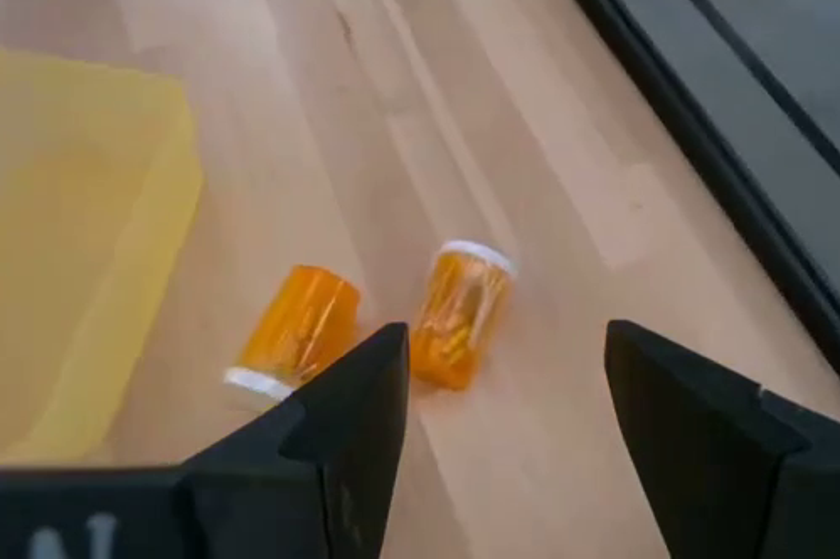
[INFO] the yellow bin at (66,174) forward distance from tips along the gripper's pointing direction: 212 millimeters
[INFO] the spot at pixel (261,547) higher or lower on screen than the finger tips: Lower
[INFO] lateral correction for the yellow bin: Left
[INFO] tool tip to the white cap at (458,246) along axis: 174 millimeters
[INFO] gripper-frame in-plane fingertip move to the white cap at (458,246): 14 millimeters left, 40 millimeters down
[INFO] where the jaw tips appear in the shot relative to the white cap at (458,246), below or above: Below
